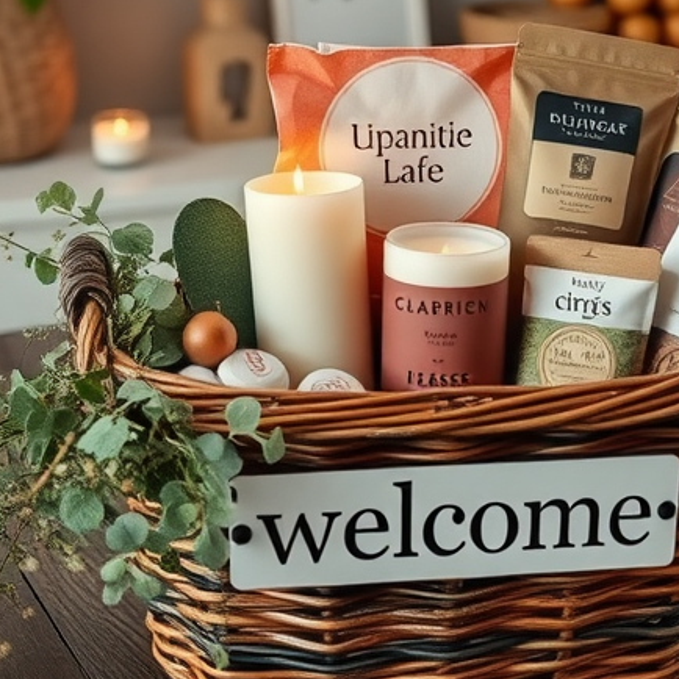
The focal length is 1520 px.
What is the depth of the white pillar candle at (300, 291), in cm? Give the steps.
Edge pixels: (287, 171), (298, 385)
Physical span ≈ 12.2 cm
Span in the image = √((298 − 287)² + (385 − 171)²) = 214 px
Depth = focal length × physical span ÷ span in the image = 1520 × 12.2 ÷ 214 = 86.7 cm
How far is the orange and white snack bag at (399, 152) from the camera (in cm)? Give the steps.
Edge pixels: (377, 48), (377, 296)
Physical span ≈ 15.5 cm
Span in the image = 296 − 48 = 248 px
Depth = focal length × physical span ÷ span in the image = 1520 × 15.5 ÷ 248 = 95.0 cm
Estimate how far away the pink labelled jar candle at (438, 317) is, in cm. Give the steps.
Edge pixels: (445, 222), (445, 387)
Physical span ≈ 9.2 cm
Span in the image = 387 − 222 = 165 px
Depth = focal length × physical span ÷ span in the image = 1520 × 9.2 ÷ 165 = 84.8 cm
